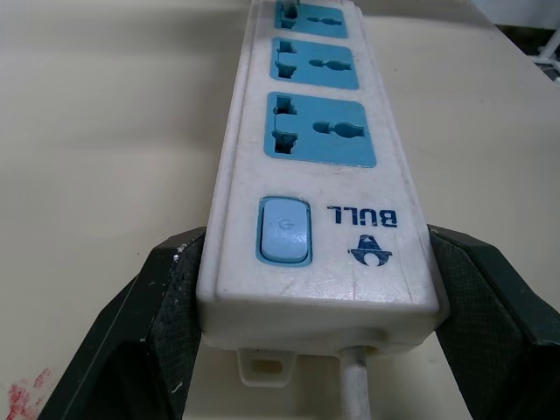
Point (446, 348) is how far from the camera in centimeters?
8.0
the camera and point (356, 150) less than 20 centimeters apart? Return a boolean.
true
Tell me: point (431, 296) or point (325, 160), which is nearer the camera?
point (431, 296)
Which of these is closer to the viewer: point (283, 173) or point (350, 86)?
point (283, 173)
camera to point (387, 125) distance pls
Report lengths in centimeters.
11.7
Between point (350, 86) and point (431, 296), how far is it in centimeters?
8.6
